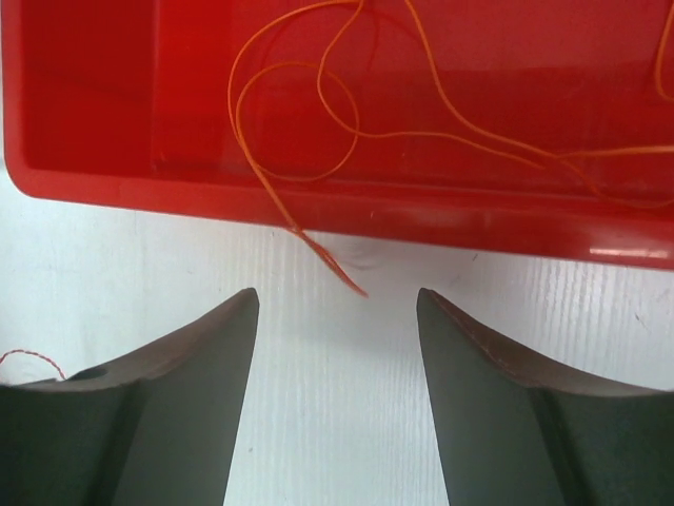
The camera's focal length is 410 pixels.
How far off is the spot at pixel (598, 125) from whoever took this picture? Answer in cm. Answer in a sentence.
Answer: It's 18.0cm away.
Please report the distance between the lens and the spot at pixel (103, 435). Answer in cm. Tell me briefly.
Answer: About 5.5cm from the camera.
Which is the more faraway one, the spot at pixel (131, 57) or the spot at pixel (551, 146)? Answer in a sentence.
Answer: The spot at pixel (131, 57) is further.
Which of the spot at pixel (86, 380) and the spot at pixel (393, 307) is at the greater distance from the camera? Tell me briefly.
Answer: Farther: the spot at pixel (393, 307)
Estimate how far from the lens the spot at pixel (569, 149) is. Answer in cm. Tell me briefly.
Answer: Approximately 18.4cm.
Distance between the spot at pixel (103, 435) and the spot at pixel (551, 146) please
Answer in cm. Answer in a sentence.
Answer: That's roughly 19.6cm.
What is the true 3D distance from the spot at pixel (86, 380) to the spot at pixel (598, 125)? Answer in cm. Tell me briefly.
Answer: Looks like 20.6cm.
